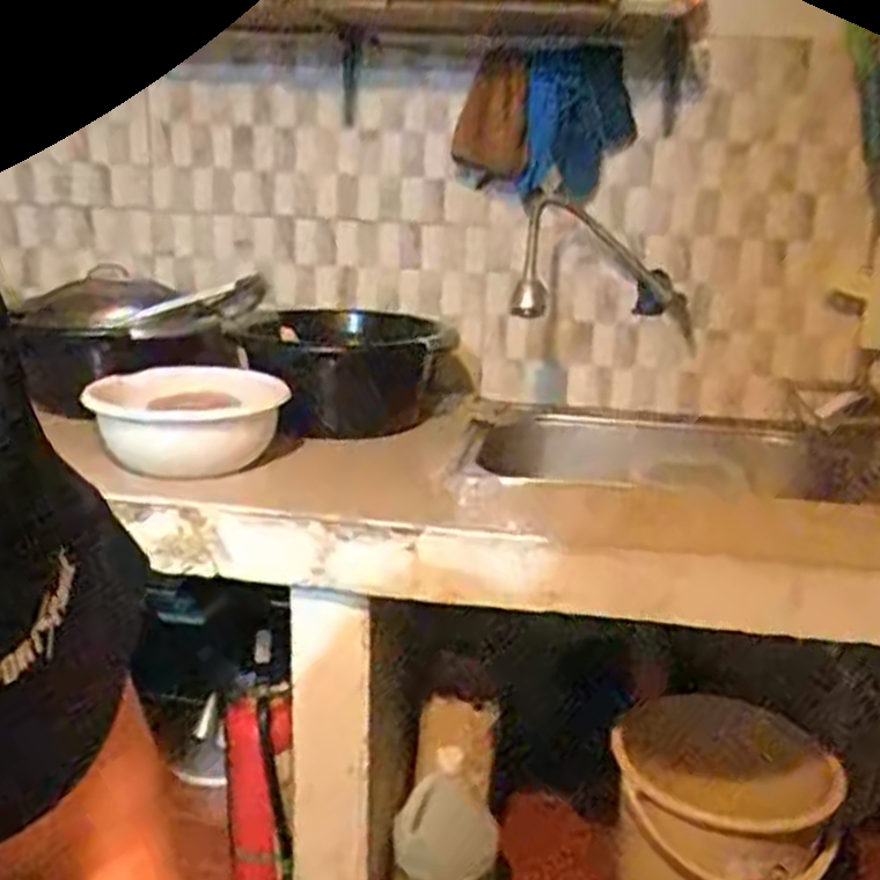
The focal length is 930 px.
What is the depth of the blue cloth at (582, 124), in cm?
164.8
